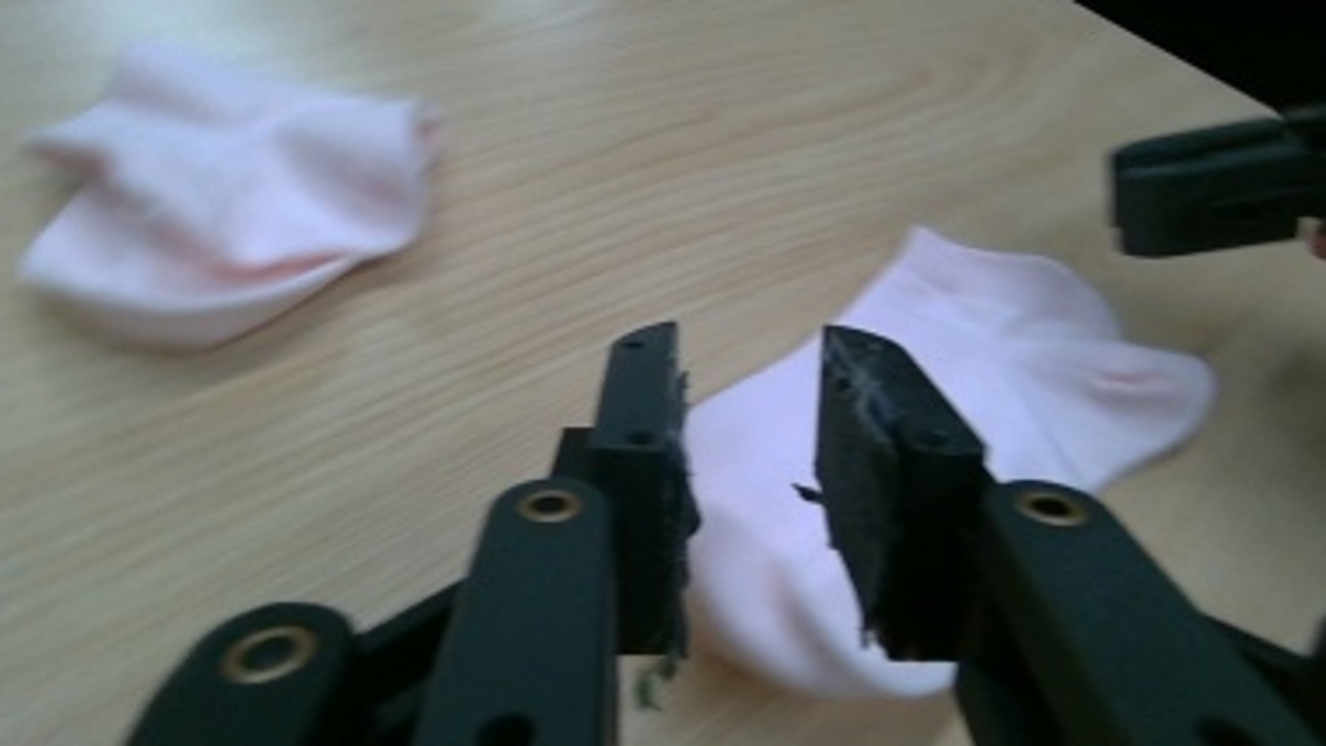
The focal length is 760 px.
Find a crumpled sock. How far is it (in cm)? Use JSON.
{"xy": [215, 183], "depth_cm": 17.9}
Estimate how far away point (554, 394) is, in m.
0.181
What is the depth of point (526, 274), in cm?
20.6
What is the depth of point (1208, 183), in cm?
18.8
